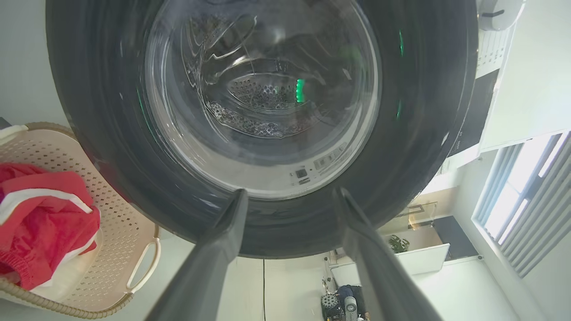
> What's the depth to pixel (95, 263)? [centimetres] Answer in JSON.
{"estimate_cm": 39.1}
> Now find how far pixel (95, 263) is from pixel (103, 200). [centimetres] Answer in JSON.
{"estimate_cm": 11.7}
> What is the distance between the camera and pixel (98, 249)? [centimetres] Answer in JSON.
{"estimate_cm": 40.9}
